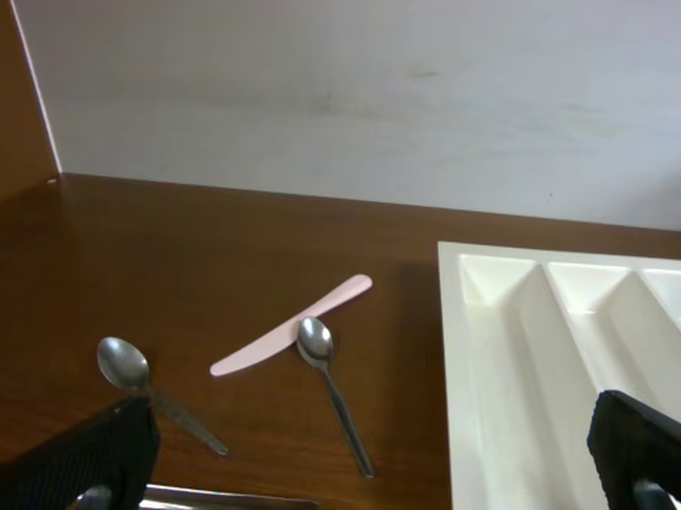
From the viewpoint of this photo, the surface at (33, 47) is 63.5 centimeters away.
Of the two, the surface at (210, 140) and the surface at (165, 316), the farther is the surface at (210, 140).
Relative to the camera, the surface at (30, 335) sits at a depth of 38.7 centimeters.
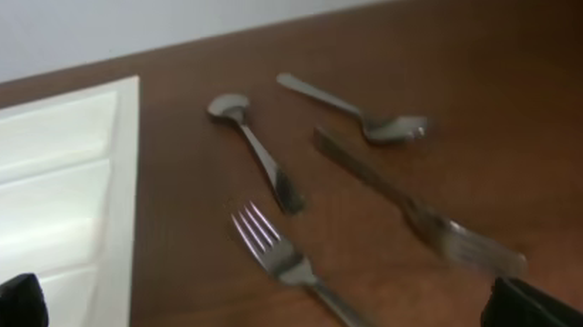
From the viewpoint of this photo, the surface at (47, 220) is 34.9 centimeters away.
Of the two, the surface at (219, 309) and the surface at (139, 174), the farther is the surface at (139, 174).
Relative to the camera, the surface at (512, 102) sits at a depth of 40.7 centimeters.
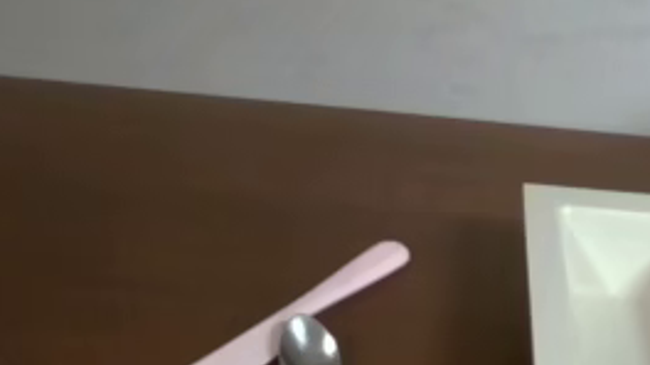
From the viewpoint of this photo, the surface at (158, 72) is 66.6 centimeters away.
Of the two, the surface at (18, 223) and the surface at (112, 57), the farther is the surface at (112, 57).
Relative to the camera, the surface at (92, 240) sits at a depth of 47.1 centimeters.
